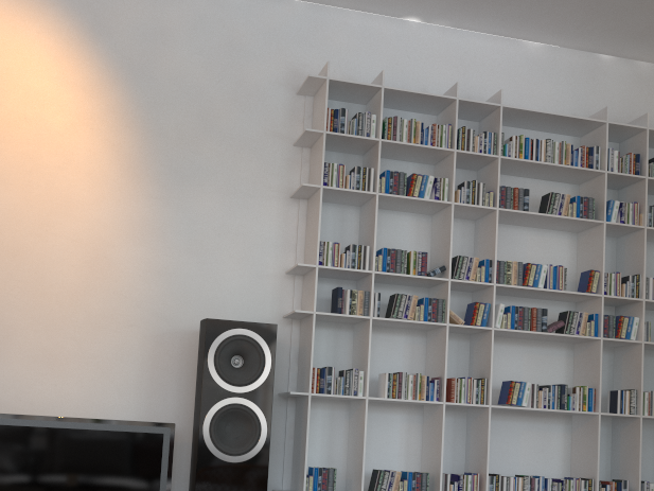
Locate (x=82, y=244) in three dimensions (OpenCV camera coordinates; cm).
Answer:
(-98, 0, 378)

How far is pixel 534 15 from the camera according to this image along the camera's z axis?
4224 millimetres

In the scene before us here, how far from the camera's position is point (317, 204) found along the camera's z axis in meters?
3.87

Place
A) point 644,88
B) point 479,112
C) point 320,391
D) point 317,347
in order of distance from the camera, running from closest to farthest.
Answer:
point 320,391, point 317,347, point 479,112, point 644,88

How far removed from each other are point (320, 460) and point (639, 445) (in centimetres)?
140

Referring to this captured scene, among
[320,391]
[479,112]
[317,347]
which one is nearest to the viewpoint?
[320,391]

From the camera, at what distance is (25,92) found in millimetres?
3833

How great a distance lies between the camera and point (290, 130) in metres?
4.10

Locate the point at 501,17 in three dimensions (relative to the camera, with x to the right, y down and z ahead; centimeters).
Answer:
(77, -100, 426)

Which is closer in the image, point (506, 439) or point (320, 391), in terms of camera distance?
point (320, 391)

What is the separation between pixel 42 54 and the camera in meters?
3.88

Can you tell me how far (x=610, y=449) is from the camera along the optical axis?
13.9ft

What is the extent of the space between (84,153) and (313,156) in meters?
0.94

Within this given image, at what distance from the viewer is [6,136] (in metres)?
3.78

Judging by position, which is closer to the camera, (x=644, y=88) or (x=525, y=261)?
(x=525, y=261)

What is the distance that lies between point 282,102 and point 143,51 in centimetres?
61

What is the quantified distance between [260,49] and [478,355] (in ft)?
5.31

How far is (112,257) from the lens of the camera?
3803 mm

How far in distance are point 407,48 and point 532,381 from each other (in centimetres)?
160

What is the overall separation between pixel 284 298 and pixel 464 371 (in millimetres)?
869

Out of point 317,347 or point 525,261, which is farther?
point 525,261

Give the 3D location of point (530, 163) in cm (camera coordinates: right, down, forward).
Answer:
(89, -35, 415)

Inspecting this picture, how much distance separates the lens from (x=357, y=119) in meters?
3.96
